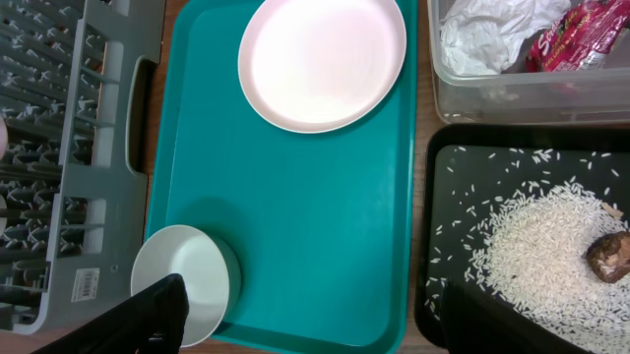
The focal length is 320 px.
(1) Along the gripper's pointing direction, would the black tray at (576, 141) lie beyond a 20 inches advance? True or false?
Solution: false
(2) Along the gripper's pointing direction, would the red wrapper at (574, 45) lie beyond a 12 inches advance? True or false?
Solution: false
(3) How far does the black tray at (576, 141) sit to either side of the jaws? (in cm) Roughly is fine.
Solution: 23 centimetres right, approximately.
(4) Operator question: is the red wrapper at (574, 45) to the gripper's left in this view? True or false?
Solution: false
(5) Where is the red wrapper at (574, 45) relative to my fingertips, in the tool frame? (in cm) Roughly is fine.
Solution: Move the gripper 23 centimetres right, 6 centimetres up and 23 centimetres forward.
